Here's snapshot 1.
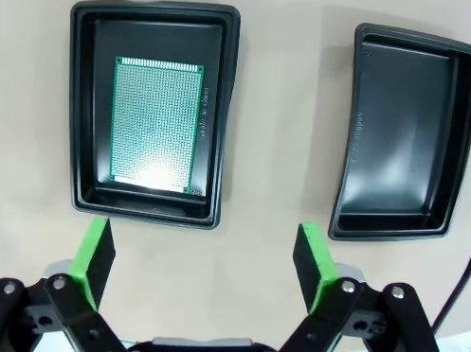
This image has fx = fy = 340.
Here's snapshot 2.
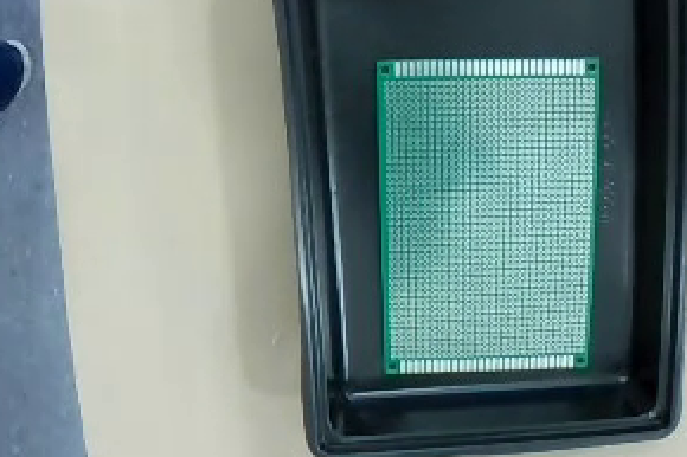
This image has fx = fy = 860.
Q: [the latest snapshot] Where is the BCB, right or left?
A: Right.
